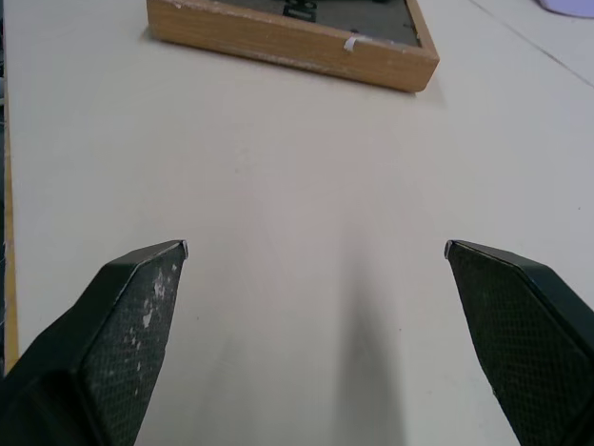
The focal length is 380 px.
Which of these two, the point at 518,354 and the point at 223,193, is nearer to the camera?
the point at 518,354

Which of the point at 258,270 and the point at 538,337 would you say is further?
the point at 258,270

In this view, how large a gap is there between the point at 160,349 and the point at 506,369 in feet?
0.24

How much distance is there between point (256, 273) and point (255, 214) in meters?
0.03

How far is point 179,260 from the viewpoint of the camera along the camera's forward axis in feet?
0.31

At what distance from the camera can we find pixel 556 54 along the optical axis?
0.967 feet

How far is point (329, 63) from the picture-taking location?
21.1cm

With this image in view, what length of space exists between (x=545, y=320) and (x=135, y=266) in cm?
7.5

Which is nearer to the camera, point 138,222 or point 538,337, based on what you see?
point 538,337

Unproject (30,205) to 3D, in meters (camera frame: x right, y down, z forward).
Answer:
(-0.094, -0.006, 0.130)

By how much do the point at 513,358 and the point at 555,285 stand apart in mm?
17

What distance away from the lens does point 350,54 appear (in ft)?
0.68

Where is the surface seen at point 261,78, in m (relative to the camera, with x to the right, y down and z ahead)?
(-0.020, -0.080, 0.207)

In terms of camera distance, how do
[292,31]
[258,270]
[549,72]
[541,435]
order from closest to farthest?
[541,435]
[258,270]
[292,31]
[549,72]

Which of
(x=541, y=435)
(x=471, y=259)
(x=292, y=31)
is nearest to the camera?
(x=541, y=435)

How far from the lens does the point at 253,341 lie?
11.6 cm

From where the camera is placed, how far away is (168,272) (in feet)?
0.29

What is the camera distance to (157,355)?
3.11 inches

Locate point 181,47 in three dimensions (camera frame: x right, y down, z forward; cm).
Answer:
(-6.5, -9.9, 20.8)

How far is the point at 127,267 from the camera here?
7.1cm

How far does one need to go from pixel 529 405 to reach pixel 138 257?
8.0cm

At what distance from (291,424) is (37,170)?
0.424 ft

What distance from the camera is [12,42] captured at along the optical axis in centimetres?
18.6
